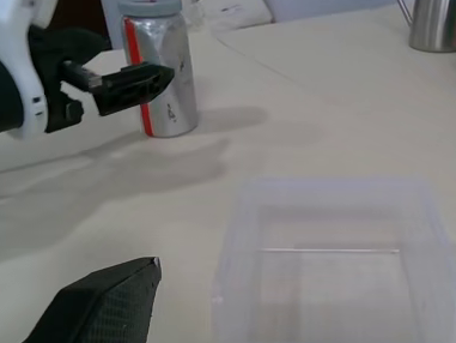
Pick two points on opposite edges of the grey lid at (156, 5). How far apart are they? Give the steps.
Real size ≈ 5.0 cm
Edges: (119, 5), (181, 5)
Size in pixels = 181 - 119 = 62 px
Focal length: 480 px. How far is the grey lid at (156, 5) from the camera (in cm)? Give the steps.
Depth = focal length · real size / size in pixels = 480 · 5.0 / 62 = 38.7 cm
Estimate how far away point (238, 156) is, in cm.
41.7
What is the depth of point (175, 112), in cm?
44.1
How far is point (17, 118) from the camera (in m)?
0.316
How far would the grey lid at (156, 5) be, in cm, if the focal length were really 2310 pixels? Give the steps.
Depth = focal length · real size / size in pixels = 2310 · 5.0 / 62 = 186.3 cm
